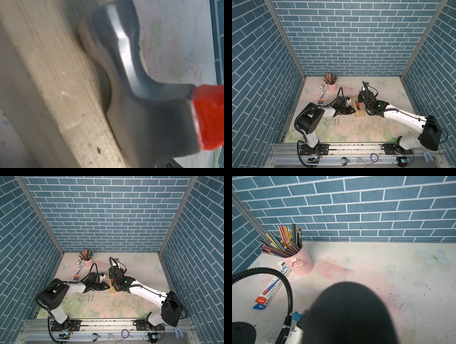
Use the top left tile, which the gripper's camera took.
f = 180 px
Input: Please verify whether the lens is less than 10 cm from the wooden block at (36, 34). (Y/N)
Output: Y.
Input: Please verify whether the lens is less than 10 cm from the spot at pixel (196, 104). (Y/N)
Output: Y.
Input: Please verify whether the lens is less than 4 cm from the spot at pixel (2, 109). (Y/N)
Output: N.
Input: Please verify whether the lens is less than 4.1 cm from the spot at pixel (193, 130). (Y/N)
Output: N.
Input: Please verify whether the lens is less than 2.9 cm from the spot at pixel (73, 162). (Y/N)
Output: N.
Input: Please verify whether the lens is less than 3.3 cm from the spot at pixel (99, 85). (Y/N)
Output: N.
